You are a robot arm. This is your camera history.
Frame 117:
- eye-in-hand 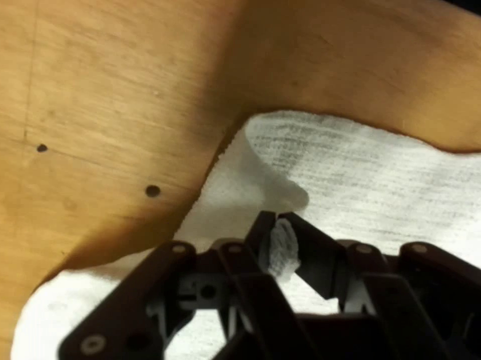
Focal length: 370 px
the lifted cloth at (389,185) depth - 23.7 cm
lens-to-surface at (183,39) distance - 18.3 cm
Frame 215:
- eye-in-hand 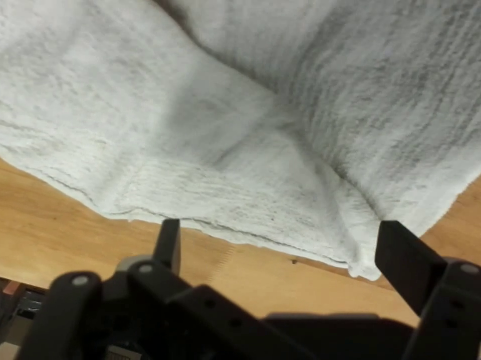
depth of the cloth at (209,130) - 15.8 cm
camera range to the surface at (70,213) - 24.6 cm
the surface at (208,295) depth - 9.4 cm
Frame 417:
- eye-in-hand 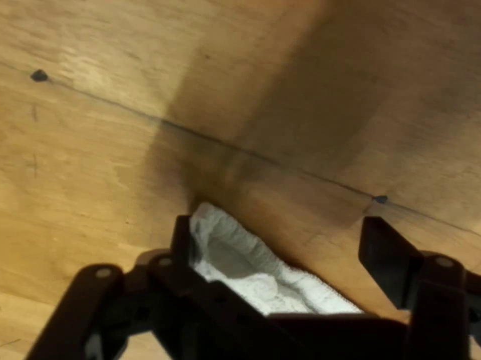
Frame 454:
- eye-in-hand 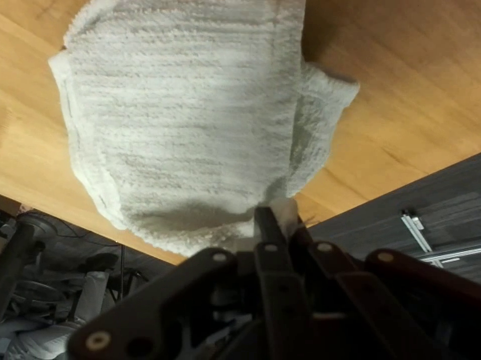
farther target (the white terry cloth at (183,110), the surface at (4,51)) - the surface at (4,51)
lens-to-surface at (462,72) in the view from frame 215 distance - 15.9 cm
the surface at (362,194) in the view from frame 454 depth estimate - 32.2 cm
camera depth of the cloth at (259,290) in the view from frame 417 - 18.4 cm
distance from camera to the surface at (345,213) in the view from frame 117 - 24.5 cm
